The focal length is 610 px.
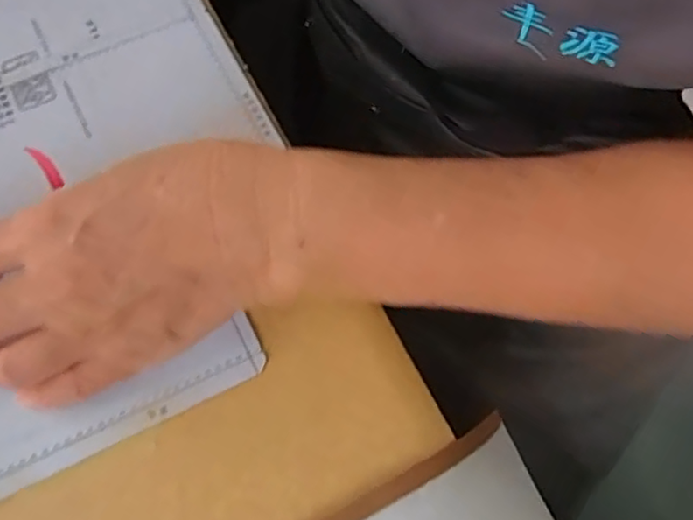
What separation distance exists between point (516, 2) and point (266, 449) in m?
0.197

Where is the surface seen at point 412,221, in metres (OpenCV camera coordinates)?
(0.022, -0.014, 0.214)

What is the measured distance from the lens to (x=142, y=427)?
0.258 m

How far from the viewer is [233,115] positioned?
310 millimetres

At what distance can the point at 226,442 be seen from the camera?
26.1cm

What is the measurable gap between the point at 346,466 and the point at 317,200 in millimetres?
122

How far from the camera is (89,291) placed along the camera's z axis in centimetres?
21.3

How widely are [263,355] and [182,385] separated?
0.124 feet

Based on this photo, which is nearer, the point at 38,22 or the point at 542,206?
the point at 542,206

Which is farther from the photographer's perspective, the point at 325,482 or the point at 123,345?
the point at 325,482

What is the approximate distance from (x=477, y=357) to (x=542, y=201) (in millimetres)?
217

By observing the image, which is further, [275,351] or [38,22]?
[38,22]

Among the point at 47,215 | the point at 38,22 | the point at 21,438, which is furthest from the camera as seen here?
the point at 38,22

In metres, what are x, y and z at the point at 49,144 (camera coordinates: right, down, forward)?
(-0.148, -0.057, 0.290)

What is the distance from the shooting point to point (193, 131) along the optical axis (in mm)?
307

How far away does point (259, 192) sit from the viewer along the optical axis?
0.697 feet

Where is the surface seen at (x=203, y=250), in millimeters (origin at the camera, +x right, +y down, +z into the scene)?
(-51, -3, 212)

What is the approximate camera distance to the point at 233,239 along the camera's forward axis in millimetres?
211

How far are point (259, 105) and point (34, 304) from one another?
15.3 centimetres

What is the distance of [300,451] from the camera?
26.6 centimetres

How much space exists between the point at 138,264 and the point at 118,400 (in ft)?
0.265

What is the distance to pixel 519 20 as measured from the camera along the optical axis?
209 mm

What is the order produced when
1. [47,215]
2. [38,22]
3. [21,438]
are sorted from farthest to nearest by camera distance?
[38,22]
[21,438]
[47,215]
